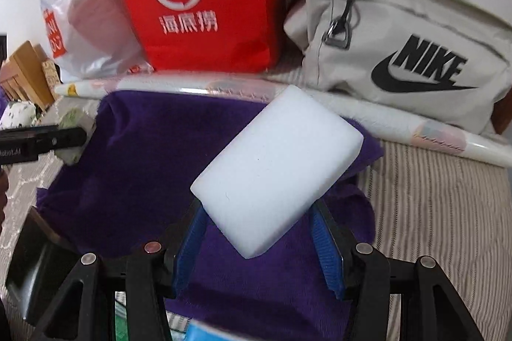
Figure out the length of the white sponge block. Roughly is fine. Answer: around 8 cm
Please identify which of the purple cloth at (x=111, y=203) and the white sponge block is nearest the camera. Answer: the white sponge block
